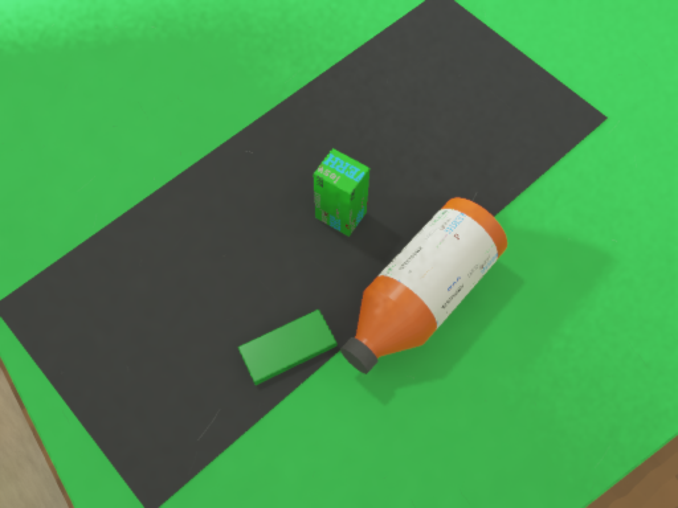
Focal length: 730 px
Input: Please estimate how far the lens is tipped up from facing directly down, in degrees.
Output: 26 deg
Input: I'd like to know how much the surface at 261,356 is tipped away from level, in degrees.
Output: 0 deg
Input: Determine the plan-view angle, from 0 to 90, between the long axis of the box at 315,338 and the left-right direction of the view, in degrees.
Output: 27 deg
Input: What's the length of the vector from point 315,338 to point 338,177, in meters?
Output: 0.140 meters
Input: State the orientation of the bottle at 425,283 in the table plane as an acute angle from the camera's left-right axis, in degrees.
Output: 49 deg
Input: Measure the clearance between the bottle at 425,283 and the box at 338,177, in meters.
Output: 0.056 meters
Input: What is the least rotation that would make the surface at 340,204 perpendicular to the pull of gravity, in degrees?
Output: 90 deg
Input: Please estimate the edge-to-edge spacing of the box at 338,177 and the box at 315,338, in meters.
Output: 0.082 meters
